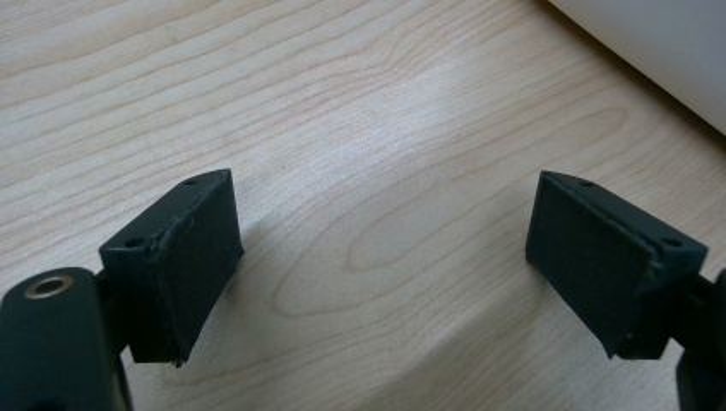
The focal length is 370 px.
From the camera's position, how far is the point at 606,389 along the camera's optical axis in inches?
3.51

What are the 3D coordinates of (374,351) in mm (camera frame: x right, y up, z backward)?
(3, -36, -91)

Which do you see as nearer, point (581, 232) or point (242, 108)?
point (581, 232)

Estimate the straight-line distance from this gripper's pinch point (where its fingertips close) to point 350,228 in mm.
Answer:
14

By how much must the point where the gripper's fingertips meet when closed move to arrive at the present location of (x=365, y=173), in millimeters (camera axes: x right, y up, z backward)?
(-4, 5, -4)

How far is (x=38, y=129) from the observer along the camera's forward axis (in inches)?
4.51

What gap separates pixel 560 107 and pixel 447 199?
0.054 metres

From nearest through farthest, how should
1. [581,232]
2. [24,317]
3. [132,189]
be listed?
[24,317]
[581,232]
[132,189]

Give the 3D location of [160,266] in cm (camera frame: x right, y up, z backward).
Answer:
(-3.5, -1.0, -6.3)

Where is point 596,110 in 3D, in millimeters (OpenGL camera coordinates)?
(78, 32, -124)

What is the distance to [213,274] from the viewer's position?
0.266 feet

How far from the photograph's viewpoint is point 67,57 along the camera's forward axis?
12.7 cm

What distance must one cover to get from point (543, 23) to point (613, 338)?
12.0 centimetres

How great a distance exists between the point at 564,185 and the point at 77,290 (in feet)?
0.312

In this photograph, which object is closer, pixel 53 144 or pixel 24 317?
pixel 24 317

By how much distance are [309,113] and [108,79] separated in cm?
6.9

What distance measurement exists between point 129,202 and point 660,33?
16.9 centimetres

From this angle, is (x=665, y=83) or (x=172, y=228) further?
(x=665, y=83)

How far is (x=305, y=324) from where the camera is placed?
0.094 metres

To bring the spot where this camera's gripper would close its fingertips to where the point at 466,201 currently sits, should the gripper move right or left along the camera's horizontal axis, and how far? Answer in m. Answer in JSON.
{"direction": "right", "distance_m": 0.026}

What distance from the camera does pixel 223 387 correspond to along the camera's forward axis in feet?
0.286

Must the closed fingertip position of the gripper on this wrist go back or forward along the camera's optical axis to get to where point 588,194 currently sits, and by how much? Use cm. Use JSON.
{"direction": "back", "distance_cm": 3.1}

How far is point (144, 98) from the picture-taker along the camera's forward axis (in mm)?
120

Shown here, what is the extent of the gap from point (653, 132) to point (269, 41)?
13.3 centimetres

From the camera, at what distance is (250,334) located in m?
0.092

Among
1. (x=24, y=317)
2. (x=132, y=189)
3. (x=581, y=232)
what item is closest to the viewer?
(x=24, y=317)

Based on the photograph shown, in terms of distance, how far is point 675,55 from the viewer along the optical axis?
0.115 m
